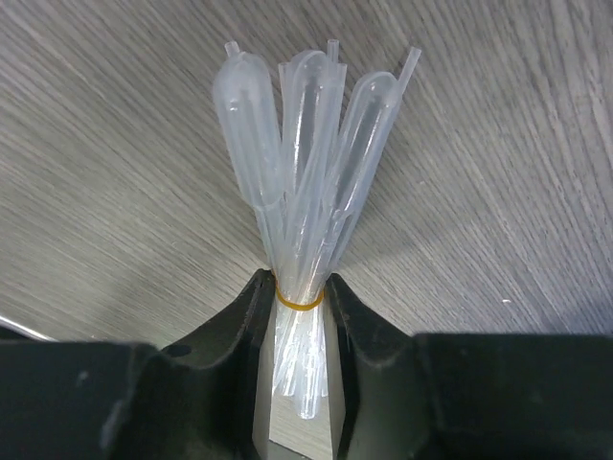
Question: What distance is there between pixel <468, 275> and pixel <471, 329>? Measure in millimeters.
Answer: 42 mm

Question: What distance is there between pixel <599, 326> and pixel <415, 88>? Measure in millimeters.
Answer: 154 mm

Question: What distance is there between pixel <24, 89> and pixel <176, 379>? Measure in millimeters.
Answer: 113 mm

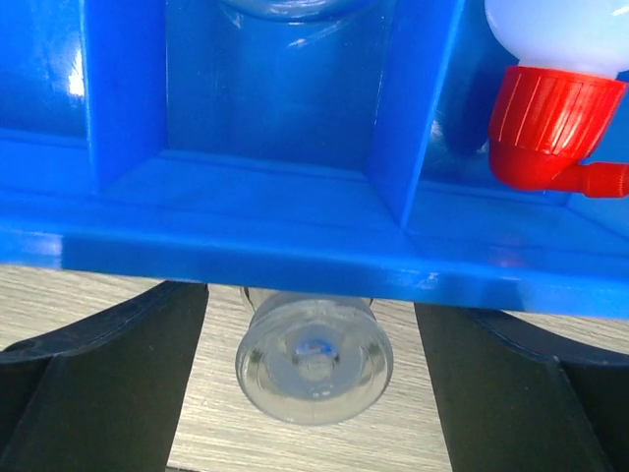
Question: What distance is there between pixel <27, 58> and pixel <96, 272>? Measure in millimeters.
Answer: 109 mm

Question: What distance is there between pixel <281, 230> and pixel <560, 79>? Measure in millimeters.
Answer: 92 mm

Question: What distance is there between pixel <343, 402> and pixel <476, 155>? Measure in millimeters.
Answer: 118 mm

